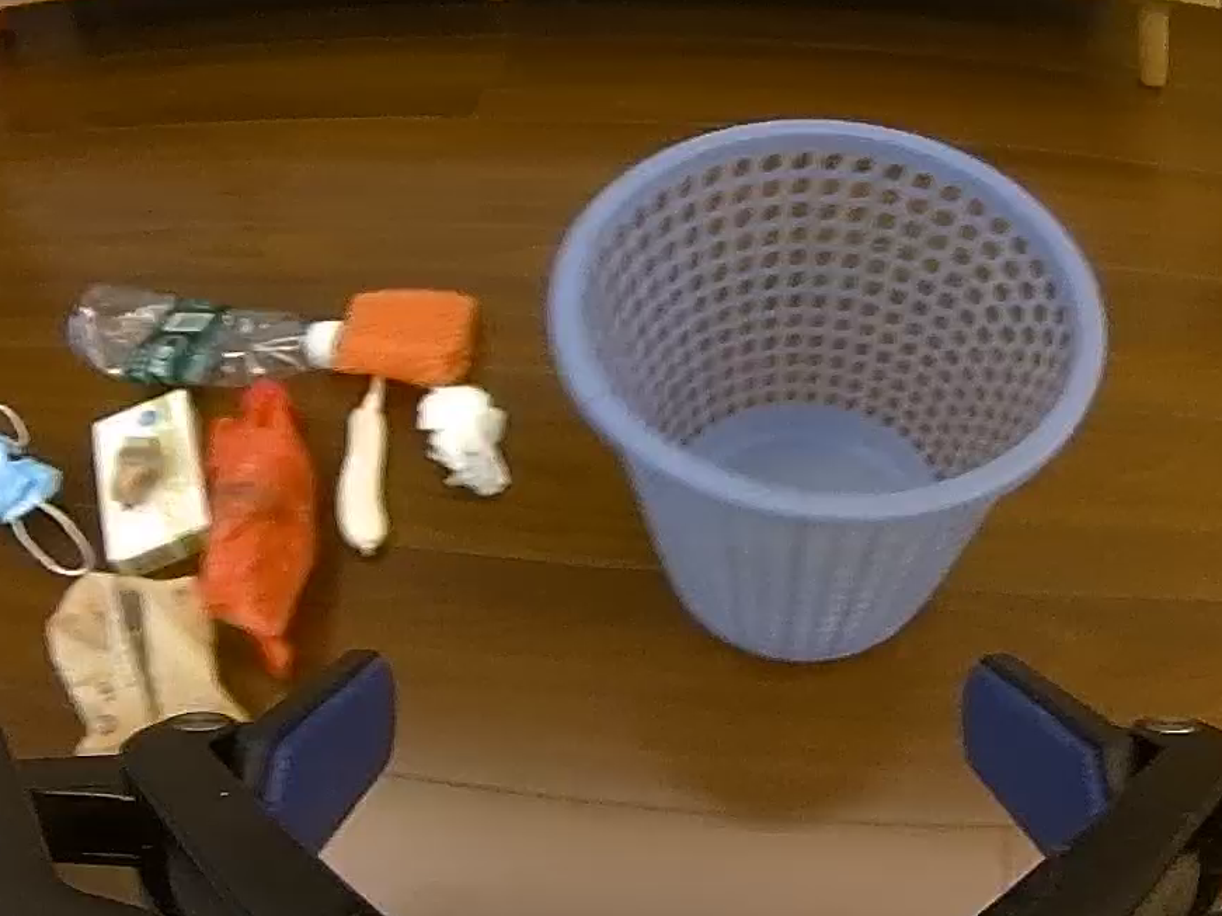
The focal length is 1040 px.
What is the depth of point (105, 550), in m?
0.60
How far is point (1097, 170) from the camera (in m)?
0.83
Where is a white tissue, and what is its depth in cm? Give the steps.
Pixel: (458, 417)
Edge pixels: (459, 385), (466, 489)
Apparent span = √((466 - 459)² + (489 - 385)²) = 104 px
True span ≈ 6.6 cm
Distance from the camera = focal length · true span / apparent span = 1040 · 6.6 / 104 = 66.0 cm
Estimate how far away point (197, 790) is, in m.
0.08
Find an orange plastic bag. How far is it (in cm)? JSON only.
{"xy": [256, 570], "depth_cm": 53.2}
